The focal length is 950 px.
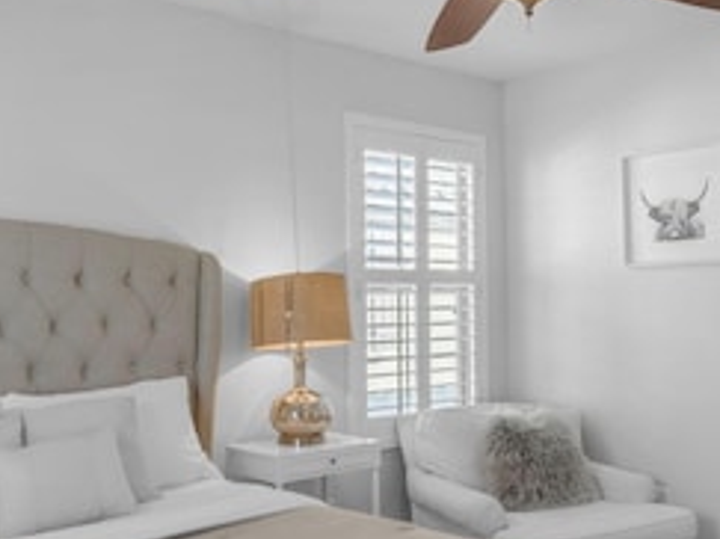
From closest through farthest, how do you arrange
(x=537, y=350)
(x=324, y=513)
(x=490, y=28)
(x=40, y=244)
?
1. (x=324, y=513)
2. (x=40, y=244)
3. (x=490, y=28)
4. (x=537, y=350)

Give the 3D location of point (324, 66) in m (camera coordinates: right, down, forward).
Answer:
(-0.15, -0.88, 4.18)

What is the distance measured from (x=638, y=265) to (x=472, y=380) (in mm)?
994

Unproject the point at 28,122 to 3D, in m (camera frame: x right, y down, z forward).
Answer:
(-1.13, -0.50, 3.26)

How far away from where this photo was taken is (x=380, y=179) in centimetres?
437

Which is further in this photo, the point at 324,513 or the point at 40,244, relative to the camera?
the point at 40,244

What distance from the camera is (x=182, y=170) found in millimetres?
3666

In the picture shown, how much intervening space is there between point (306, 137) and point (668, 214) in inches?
65.1

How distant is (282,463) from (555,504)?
1.21m

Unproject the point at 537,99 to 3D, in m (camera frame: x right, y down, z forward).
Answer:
(0.90, -0.86, 4.83)

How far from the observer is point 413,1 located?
366cm

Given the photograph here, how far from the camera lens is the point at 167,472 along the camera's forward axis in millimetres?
3026

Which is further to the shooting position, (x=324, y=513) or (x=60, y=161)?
(x=60, y=161)

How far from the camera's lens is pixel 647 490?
4.04 meters

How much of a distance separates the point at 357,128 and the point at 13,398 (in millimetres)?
2010

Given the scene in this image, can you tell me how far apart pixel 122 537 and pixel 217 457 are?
137 centimetres

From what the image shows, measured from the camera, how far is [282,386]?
13.0ft

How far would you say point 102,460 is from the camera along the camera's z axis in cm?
258

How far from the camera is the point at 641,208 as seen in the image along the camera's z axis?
4.38 metres

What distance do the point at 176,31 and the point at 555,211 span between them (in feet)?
6.84

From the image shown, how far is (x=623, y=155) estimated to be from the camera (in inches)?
176

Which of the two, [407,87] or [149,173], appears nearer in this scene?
[149,173]

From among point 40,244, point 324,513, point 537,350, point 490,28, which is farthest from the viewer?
point 537,350
